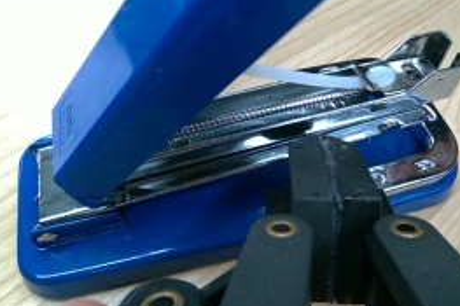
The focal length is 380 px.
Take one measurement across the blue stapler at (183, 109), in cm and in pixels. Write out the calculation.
Real size ≈ 12.6 cm
Edges: (28, 147), (448, 45)
Size in pixels = √((448 - 28)² + (147 - 45)²) = 432 px
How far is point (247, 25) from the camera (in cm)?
6.5
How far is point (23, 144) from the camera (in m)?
0.13
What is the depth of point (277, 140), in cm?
10.5
